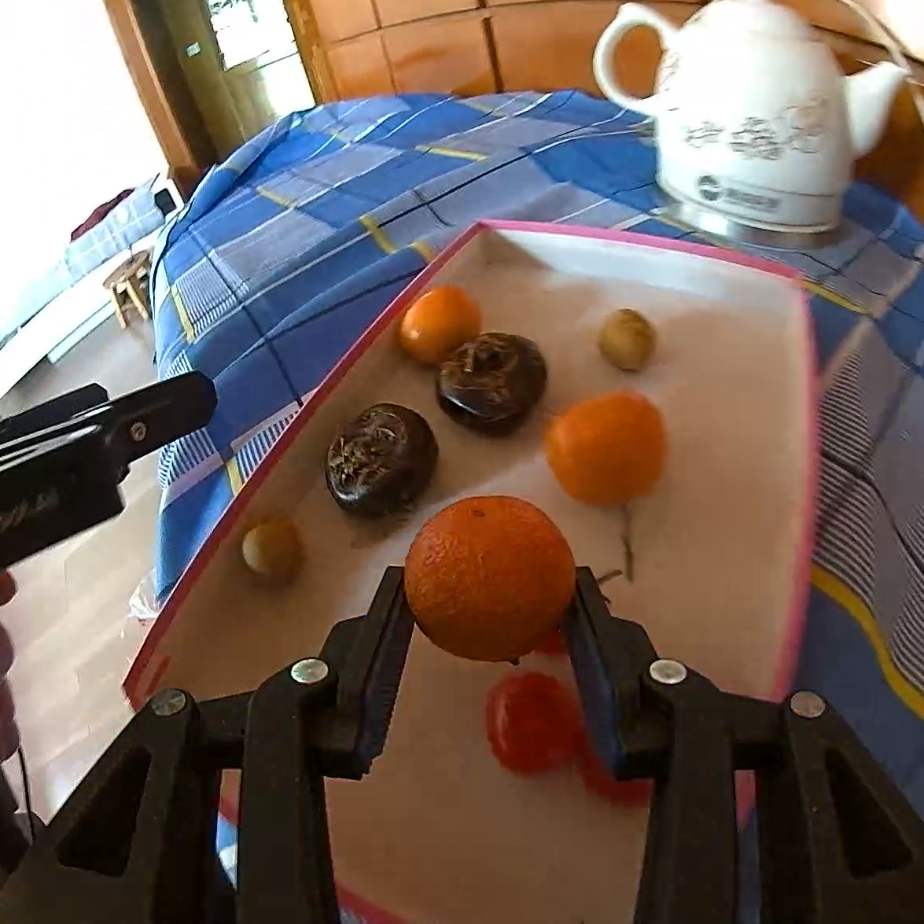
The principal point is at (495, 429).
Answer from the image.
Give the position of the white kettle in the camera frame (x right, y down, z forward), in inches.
6.4, -7.5, 8.0
